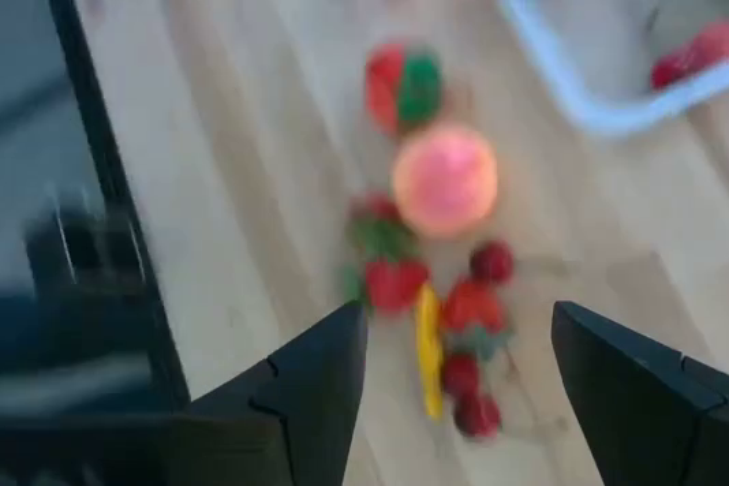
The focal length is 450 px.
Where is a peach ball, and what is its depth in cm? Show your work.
Location: (445, 178)
Edges: (445, 124), (445, 236)
Span in the image = 236 - 124 = 112 px
True span ~ 5.4 cm
Distance from the camera = focal length * true span / span in the image = 450 * 5.4 / 112 = 21.7 cm
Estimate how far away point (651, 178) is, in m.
0.23
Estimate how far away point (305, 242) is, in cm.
26.1
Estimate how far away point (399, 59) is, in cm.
22.1
